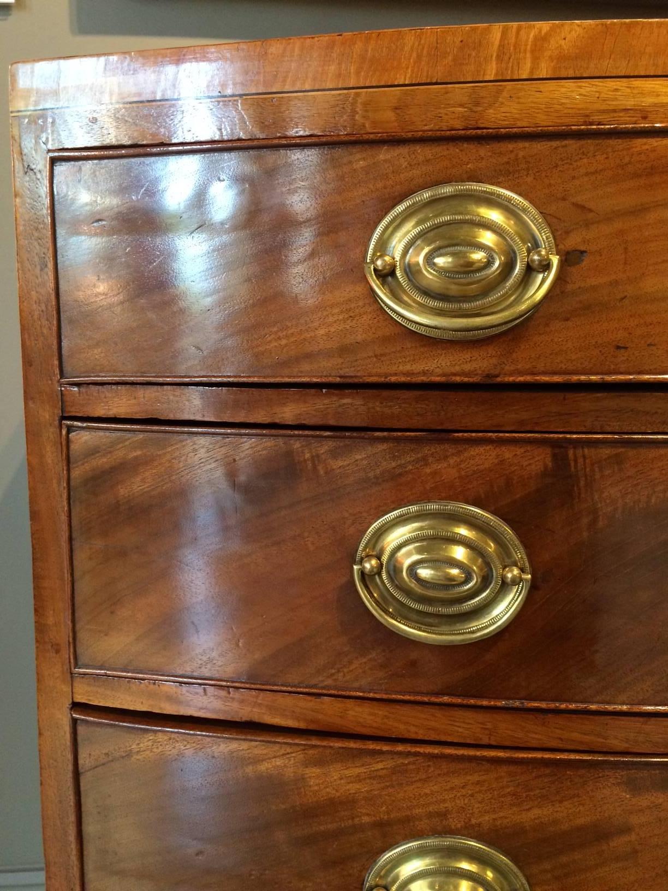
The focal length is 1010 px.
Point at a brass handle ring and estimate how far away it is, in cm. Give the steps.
Location: (462, 261)
Edges: (364, 268), (556, 254)
Size in the image = sqrt((556 - 364)^2 + (268 - 254)^2) = 193 px
True size: about 8.8 cm
Depth = focal length * true size / size in the image = 1010 * 8.8 / 193 = 46.1 cm
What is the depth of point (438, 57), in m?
0.46
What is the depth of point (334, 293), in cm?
47.8
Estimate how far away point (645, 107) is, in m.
0.45
